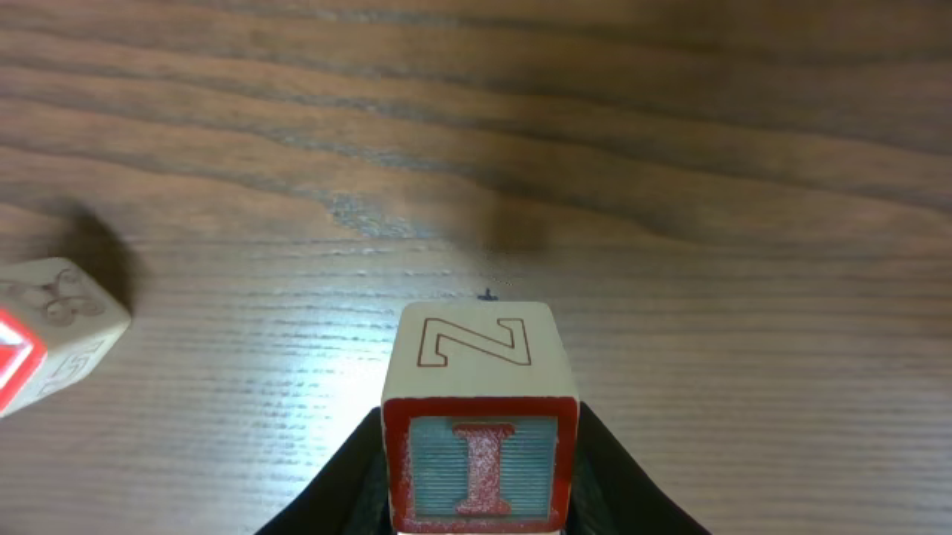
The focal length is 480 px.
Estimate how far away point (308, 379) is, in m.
0.154
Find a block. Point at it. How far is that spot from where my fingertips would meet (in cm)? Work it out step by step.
Where the fingertips would meet: at (470, 442), depth ≈ 9.5 cm
Block: at (481, 394), depth ≈ 7.3 cm
Ahead = object depth - fingertip depth = 7.3 - 9.5 = -2.2 cm
Right of the fingertips ≈ 0.2 cm
Down from the fingertips ≈ -1.5 cm
Straight-line distance = √(ahead² + right² + down²) = √((-2.2)² + 0.2² + (-1.5)²) = 2.7 cm
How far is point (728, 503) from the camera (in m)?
0.155
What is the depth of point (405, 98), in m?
0.138
